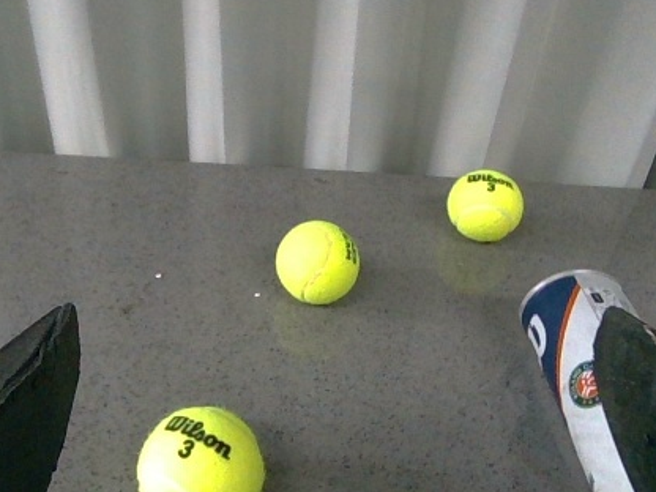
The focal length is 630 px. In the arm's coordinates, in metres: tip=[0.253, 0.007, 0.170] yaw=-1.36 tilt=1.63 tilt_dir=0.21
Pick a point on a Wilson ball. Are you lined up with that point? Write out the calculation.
Wilson ball: pixel (199, 470)
Spot straight below the gripper: below the picture
Error right in the picture ≈ -0.040 m
Error up in the picture ≈ 0.142 m
Picture right, in the arm's axes = (cos(yaw), sin(yaw)) = (cos(-1.36), sin(-1.36)) = (0.209, -0.978)
Picture up, in the arm's axes = (-sin(yaw), cos(yaw)) = (0.978, 0.209)
Move = error right × picture right + error up × picture up = -0.040 × (0.209, -0.978) + 0.142 × (0.978, 0.209) = (0.131, 0.069) m
Goal = tip + move = (0.253, 0.007) + (0.131, 0.069) = (0.384, 0.076) m
Length of the move = √(0.131² + 0.069²) = 0.148 m
Lined up (within 0.02 m)? 0.148 ≥ 0.02, so no
